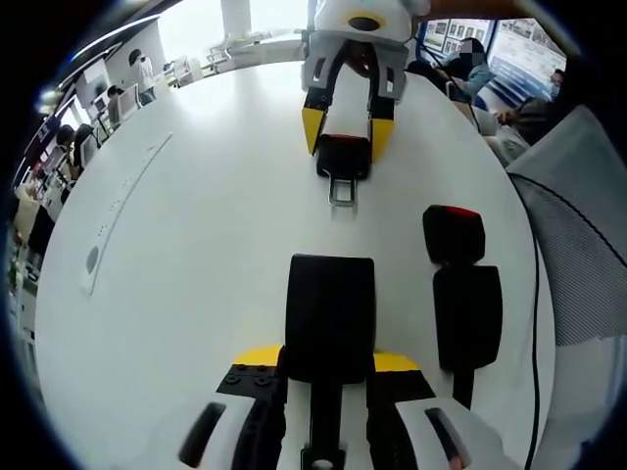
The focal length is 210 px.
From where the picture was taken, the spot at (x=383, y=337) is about 0.126 m away.
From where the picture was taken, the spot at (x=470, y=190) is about 0.190 m away.
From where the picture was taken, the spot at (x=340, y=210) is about 0.169 m away.
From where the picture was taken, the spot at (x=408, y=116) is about 0.254 m away.
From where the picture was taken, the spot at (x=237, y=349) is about 0.120 m away.
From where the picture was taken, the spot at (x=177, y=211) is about 0.168 m away.
